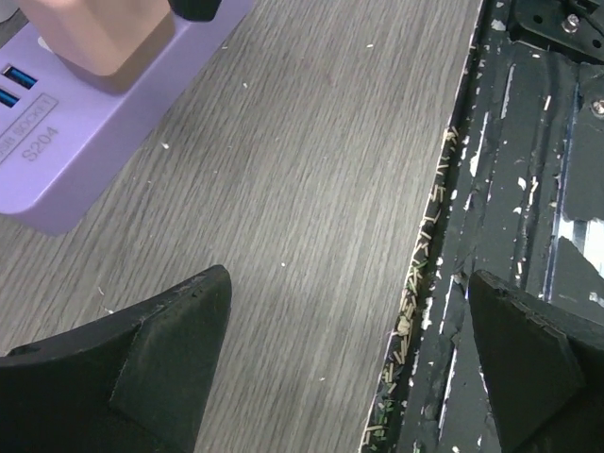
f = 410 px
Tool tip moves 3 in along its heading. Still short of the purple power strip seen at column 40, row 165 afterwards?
nope
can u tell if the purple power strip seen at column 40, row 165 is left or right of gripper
left
